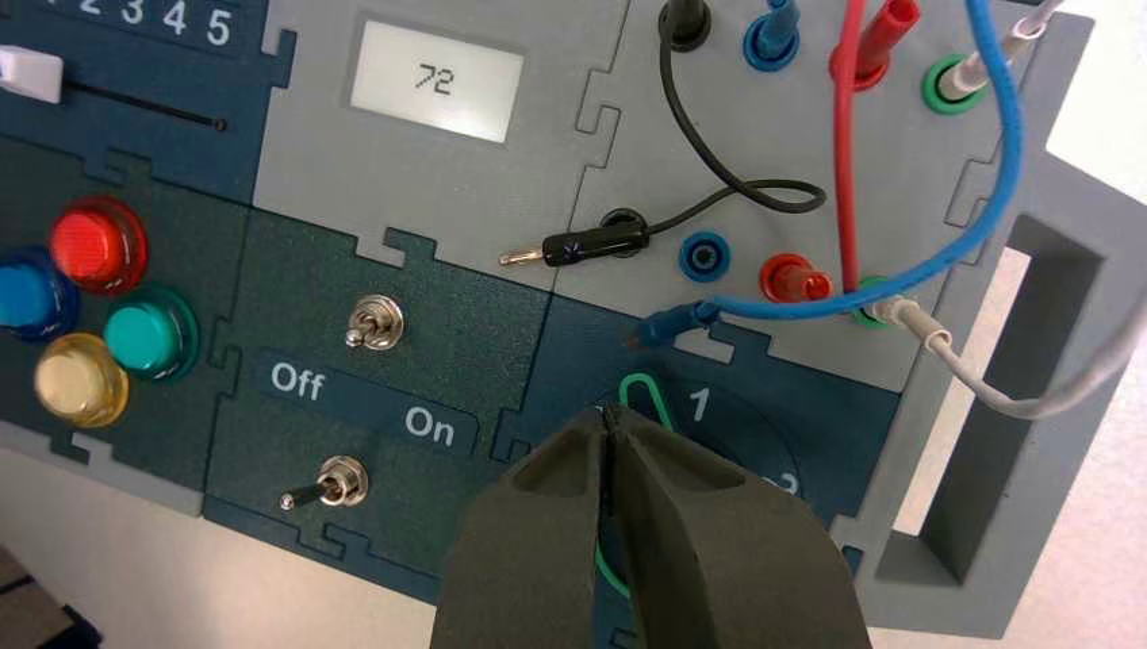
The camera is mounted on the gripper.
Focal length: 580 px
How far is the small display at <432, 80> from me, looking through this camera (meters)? Approximately 0.164 m.
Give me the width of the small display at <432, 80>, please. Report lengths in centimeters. Approximately 2.4 cm.
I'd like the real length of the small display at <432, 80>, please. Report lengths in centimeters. Approximately 4.8 cm.
